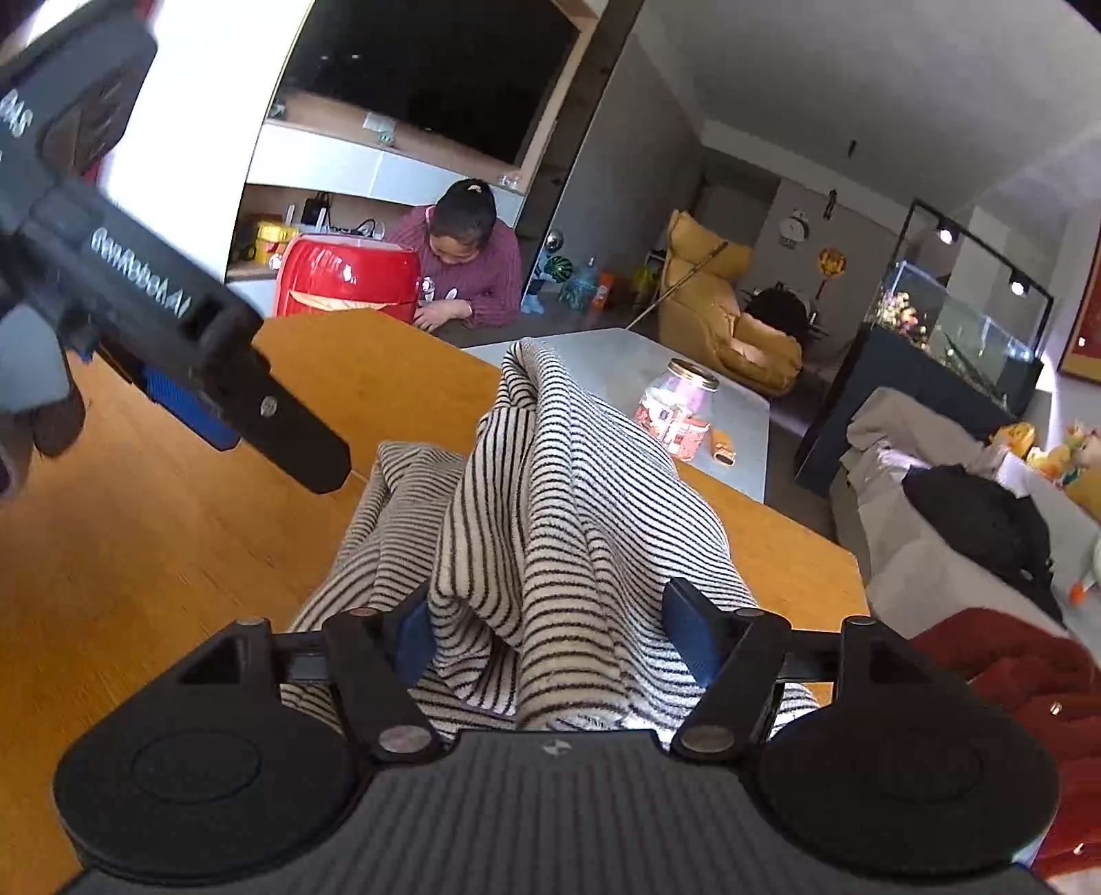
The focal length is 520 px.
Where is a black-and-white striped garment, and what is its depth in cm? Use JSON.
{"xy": [563, 626], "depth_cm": 10.2}
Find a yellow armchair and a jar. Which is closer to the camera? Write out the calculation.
Yellow armchair: pixel (701, 321), depth ≈ 228.2 cm
Jar: pixel (674, 408), depth ≈ 77.9 cm
Depths: 77.9 < 228.2
Answer: jar
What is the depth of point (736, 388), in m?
1.616
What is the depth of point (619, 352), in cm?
139.5
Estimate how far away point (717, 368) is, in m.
2.241
